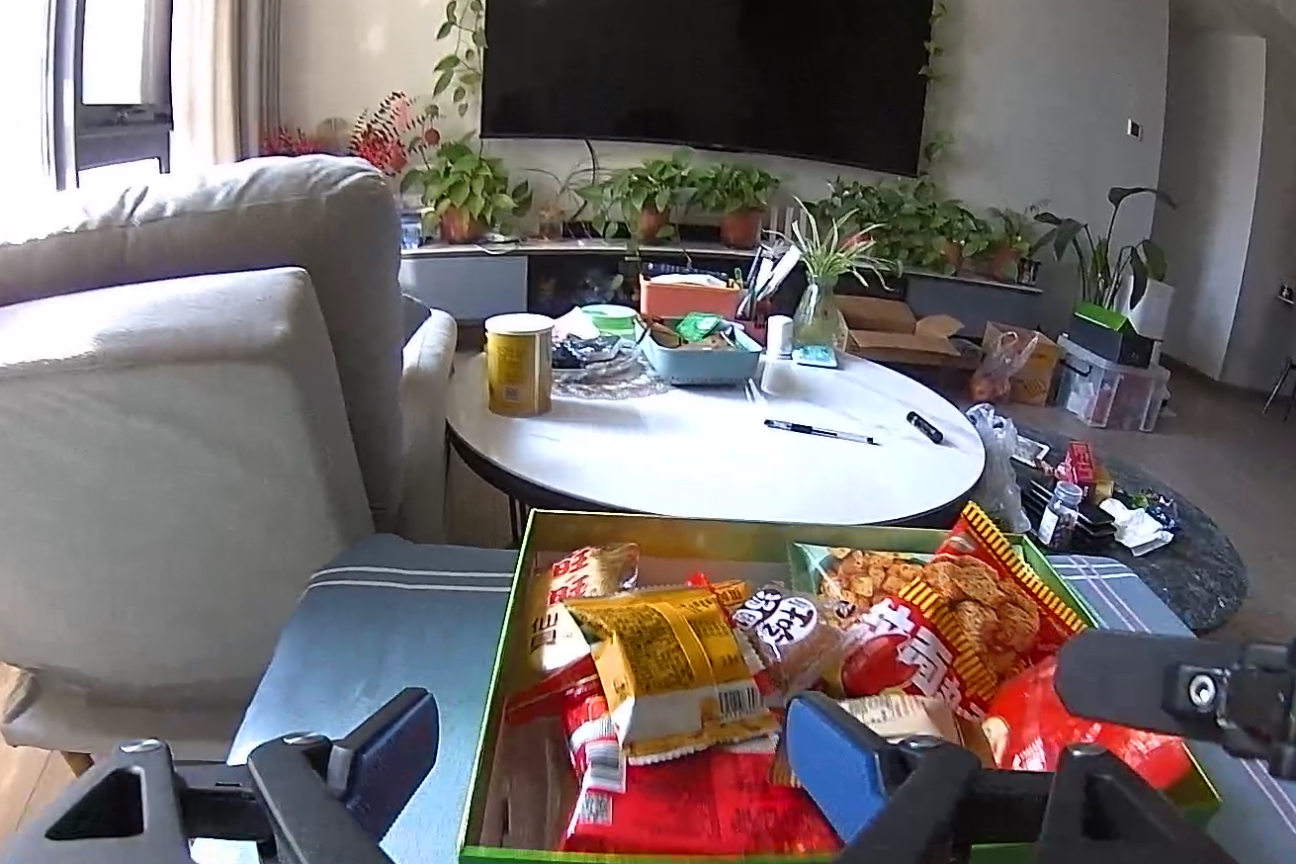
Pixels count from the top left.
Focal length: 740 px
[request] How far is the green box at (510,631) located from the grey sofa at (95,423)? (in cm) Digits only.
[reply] 31.7
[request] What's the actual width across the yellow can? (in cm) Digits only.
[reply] 8.3
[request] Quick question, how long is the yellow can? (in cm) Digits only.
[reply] 13.1
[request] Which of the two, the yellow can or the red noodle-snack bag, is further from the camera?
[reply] yellow can
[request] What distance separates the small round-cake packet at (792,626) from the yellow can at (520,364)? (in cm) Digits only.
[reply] 68.5
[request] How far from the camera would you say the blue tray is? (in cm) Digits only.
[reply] 102.9
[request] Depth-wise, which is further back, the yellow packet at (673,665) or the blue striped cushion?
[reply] blue striped cushion
